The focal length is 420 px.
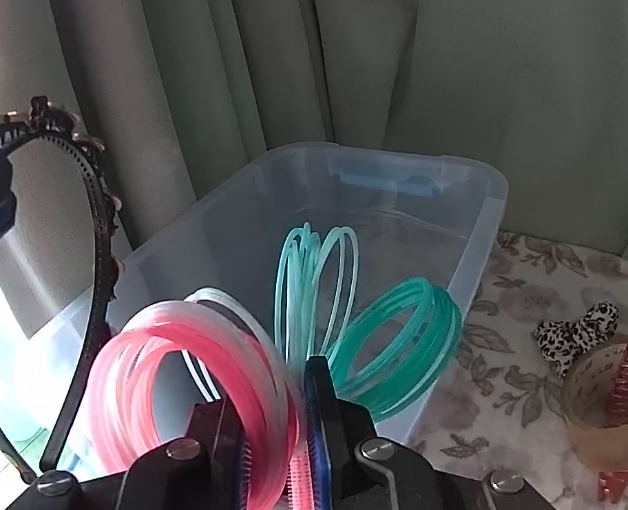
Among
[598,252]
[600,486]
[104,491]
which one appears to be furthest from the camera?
[598,252]

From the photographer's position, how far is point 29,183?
197 mm

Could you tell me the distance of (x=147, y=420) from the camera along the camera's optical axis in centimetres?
11.1

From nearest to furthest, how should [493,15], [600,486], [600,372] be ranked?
[600,486] < [600,372] < [493,15]

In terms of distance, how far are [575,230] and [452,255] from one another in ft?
0.62

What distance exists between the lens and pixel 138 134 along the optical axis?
251 mm

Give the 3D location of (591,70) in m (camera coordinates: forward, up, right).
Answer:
(0.289, 0.160, 0.250)

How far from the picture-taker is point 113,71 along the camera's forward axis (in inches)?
8.75

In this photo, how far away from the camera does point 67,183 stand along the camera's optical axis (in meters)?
0.22

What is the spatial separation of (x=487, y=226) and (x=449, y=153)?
22.3 cm

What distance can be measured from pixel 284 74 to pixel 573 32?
0.29m

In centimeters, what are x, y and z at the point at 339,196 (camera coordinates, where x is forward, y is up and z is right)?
(36.7, 5.1, 2.3)

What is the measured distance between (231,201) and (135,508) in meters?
0.28

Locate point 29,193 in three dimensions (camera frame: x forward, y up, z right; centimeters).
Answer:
(19.9, 3.5, -16.0)

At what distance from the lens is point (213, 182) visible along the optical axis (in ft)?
1.23

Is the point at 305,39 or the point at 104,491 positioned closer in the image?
the point at 104,491

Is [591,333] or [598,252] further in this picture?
[598,252]

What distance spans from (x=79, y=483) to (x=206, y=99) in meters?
0.33

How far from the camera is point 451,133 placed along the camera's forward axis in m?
0.41

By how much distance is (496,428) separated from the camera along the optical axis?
0.29m

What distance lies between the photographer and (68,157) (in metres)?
0.21

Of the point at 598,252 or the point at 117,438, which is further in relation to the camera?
the point at 598,252

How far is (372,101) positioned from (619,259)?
32.8 cm
